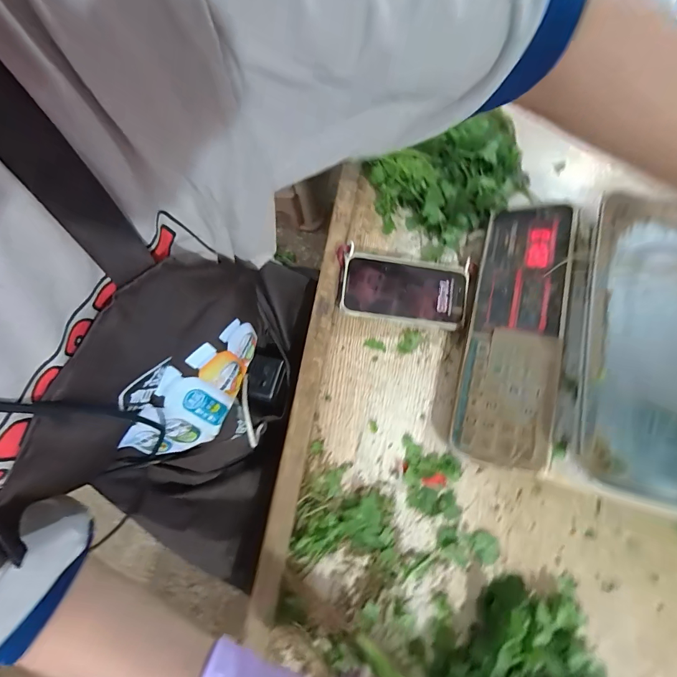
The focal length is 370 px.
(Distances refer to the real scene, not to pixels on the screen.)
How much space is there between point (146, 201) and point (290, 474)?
0.337 meters

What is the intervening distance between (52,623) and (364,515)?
0.974ft

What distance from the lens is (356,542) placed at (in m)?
0.431

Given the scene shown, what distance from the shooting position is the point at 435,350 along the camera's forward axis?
49.1cm

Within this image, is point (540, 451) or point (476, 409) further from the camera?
point (476, 409)

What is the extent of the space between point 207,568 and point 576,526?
472 mm

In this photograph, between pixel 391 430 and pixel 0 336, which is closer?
pixel 0 336

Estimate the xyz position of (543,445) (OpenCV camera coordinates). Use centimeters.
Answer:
(21.2, 11.0, 38.0)

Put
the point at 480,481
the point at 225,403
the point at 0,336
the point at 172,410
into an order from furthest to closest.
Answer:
the point at 480,481 > the point at 225,403 > the point at 172,410 > the point at 0,336

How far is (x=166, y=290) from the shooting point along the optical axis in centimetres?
24.3

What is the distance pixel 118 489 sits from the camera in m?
0.467

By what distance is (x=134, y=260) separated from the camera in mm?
204

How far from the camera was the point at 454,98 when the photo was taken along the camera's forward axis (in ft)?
0.726

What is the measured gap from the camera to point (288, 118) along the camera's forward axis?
0.716 feet

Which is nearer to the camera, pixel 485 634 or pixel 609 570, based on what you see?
pixel 485 634

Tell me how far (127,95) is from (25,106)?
3.7 centimetres

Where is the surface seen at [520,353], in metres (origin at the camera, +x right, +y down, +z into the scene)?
(0.207, 0.017, 0.416)

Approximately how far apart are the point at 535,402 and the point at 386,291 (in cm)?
21.8

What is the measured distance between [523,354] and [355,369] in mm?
202

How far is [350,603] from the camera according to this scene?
417 mm

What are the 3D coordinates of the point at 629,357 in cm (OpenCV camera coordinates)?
(30.9, 2.0, 38.8)

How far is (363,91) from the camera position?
21.3 cm

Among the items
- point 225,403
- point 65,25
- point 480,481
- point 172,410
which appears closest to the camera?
point 65,25
